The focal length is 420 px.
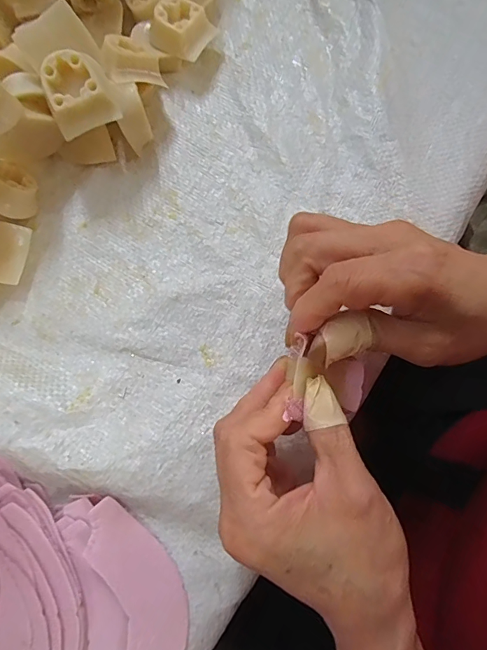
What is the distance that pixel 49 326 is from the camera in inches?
10.63

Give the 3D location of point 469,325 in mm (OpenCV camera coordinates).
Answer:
(96, 0, 176)

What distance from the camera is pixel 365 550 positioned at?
0.535 ft

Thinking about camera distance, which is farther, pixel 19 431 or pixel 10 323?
pixel 10 323

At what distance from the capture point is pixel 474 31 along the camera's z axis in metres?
0.320

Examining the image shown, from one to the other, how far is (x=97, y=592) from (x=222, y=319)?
0.542ft

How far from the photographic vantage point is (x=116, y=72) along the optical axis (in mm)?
263

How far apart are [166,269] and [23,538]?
17.4 centimetres

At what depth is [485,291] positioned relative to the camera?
0.175m

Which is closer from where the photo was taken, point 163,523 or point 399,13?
point 163,523

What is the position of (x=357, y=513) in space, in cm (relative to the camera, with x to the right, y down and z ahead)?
(4.5, 7.5, 16.4)

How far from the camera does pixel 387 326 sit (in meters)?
0.185

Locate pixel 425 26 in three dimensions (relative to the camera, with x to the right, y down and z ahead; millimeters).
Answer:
(140, -229, 320)

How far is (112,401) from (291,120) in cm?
23.1

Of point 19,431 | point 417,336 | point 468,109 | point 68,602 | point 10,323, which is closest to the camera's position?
point 417,336

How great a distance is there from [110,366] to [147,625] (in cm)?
14.3

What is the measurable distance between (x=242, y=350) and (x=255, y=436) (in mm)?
93

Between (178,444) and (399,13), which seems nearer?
(178,444)

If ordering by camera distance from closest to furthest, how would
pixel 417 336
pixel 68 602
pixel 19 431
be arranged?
pixel 417 336
pixel 68 602
pixel 19 431

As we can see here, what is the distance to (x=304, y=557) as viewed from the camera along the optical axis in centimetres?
16.1

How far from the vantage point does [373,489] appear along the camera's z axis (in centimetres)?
17.1

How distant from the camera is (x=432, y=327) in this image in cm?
17.9

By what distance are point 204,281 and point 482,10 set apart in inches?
12.01
